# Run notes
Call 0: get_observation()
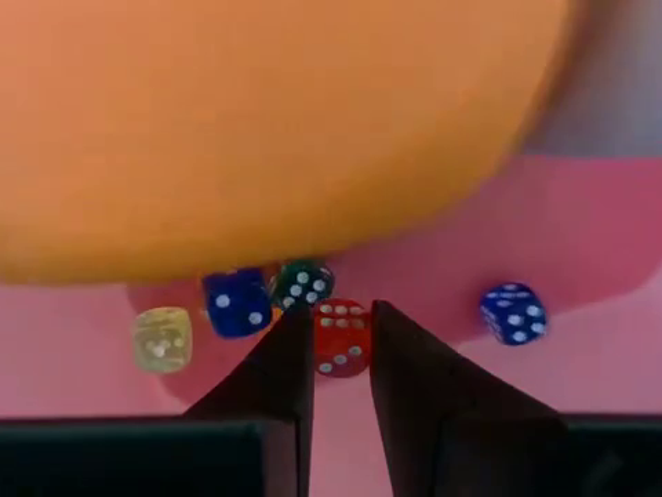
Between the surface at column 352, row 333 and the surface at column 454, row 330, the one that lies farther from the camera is the surface at column 454, row 330.
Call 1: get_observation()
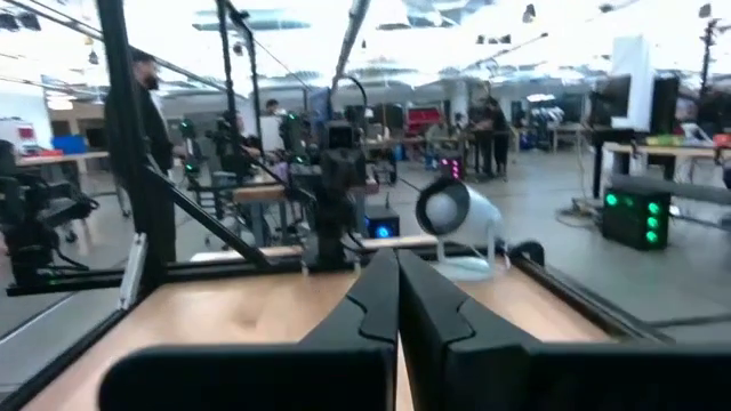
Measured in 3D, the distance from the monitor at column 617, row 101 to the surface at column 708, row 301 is 210.4 centimetres.
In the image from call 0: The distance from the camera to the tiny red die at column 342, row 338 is 9.8 centimetres.
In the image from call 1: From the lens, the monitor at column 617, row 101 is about 346.2 centimetres away.
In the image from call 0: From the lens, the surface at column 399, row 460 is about 8.2 centimetres away.
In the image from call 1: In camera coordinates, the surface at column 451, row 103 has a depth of 487.3 centimetres.
